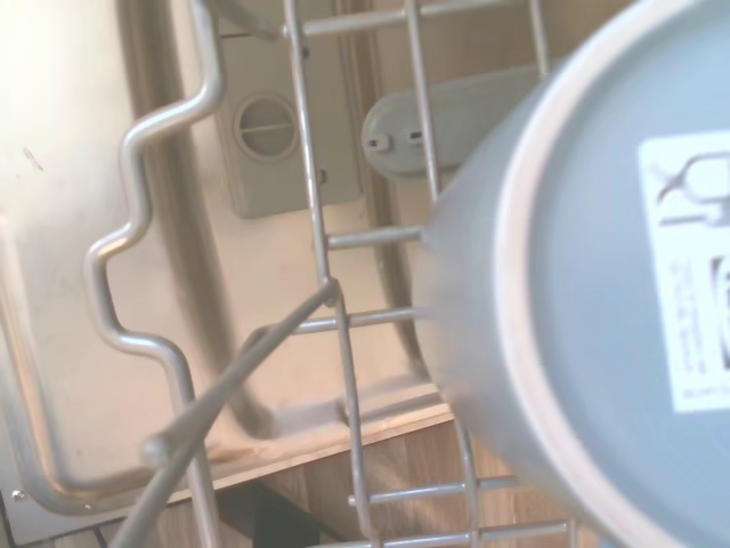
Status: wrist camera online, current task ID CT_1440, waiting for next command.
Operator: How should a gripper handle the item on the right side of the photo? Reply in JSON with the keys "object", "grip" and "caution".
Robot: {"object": "upside-down blue-grey dish", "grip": "hold it gently but firmly by its sides", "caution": "it may be breakable, so lift it clear of the wires and avoid knocking it"}
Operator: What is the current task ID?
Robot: The current task ID is CT_1440.
Operator: how far away is the spot at pixel 69,281 from the camera in this shot
Answer in centimeters. A rough figure will do. Answer in a sentence.
Robot: The distance from the camera to the spot at pixel 69,281 is 37 cm.
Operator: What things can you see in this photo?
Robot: I can see a metal wire dishwasher rack, an upside-down blue-grey dish with a white label, the open dishwasher door with its dispenser panel, and a wood-look floor.
Operator: Find the depth of the point at 593,297. Answer in centimeters. A rough figure will do. Answer in a sentence.
Robot: The point at 593,297 lies at roughly 8 cm from the camera.
Operator: Please determine whether the spot at pixel 202,272 is closer to the camera than the spot at pixel 611,436.
Robot: No
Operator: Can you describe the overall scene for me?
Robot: The camera is looking down through a wire rack at the open door of a dishwasher. A rounded blue-grey dish sits bottom-up on the right, close to the camera, with a white label on its base. Part of a wood-look floor shows beyond the door's edge.
